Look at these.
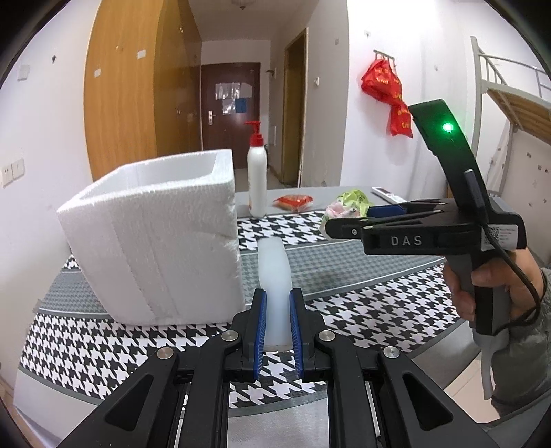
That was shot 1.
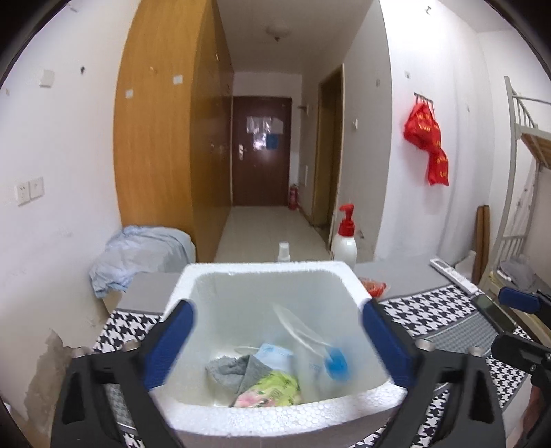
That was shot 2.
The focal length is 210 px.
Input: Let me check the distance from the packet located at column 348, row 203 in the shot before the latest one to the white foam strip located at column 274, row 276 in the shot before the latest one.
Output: 16.9 cm
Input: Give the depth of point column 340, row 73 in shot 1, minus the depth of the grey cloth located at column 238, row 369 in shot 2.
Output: 92.4 cm
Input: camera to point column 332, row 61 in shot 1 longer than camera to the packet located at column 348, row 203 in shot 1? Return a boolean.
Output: True
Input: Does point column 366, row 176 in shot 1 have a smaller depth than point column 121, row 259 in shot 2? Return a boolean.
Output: False
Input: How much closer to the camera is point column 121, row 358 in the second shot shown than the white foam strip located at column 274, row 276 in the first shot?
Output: 8.3 cm
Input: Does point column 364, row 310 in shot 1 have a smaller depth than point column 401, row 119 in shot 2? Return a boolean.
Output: True
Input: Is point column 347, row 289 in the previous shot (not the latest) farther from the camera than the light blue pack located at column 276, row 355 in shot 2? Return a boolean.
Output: True
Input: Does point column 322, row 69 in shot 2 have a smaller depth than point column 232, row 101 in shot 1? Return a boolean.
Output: True
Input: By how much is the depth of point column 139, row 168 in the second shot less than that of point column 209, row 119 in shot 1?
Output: 202.7 cm
